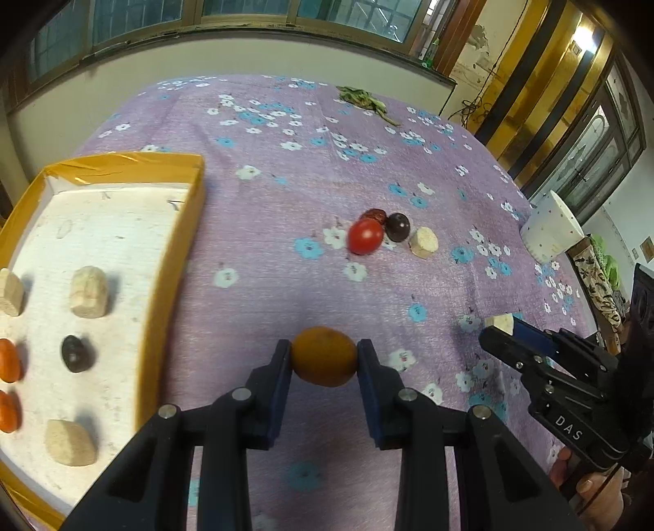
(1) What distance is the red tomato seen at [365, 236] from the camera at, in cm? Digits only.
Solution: 19.6
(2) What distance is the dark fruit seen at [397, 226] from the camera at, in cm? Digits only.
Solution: 22.1
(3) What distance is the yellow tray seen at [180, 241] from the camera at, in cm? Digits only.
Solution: 15.2
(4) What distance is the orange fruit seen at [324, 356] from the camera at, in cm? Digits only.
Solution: 10.3
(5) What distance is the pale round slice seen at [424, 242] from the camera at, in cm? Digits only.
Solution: 22.4
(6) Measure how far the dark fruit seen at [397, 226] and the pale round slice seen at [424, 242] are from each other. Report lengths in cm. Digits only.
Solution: 3.1
